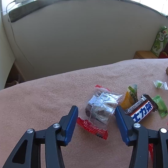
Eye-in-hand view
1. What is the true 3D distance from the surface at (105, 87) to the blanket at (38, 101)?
~5.0 in
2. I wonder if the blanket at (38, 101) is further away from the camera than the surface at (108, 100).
yes
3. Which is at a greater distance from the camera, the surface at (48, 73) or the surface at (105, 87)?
the surface at (48, 73)
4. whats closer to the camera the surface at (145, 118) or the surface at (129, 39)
the surface at (145, 118)
